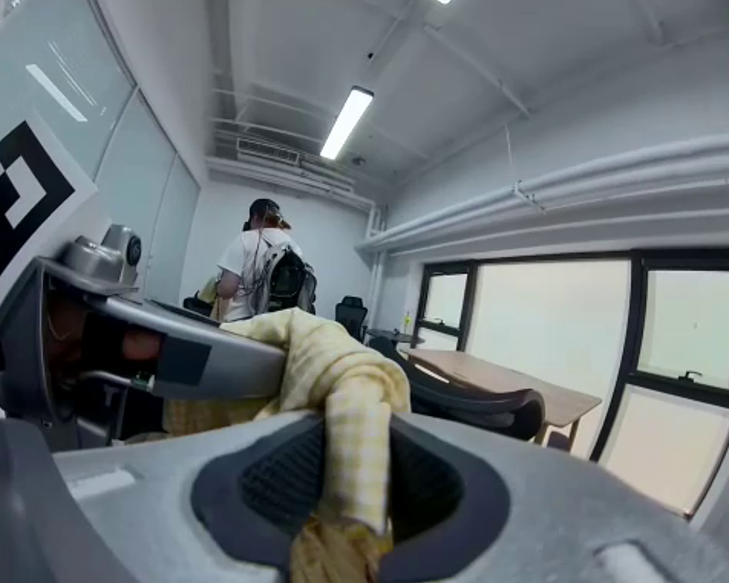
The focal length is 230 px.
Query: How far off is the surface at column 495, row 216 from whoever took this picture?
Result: The z-distance from the camera to the surface at column 495, row 216 is 1.95 m.
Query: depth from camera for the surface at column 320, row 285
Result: The distance from the camera to the surface at column 320, row 285 is 4.03 m.
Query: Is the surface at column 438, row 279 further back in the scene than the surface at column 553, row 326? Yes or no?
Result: Yes.
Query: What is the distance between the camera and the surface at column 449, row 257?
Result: Measured from the camera, the surface at column 449, row 257 is 2.98 m away.
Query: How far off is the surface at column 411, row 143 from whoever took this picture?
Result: The distance between the camera and the surface at column 411, row 143 comes out to 3.02 m.
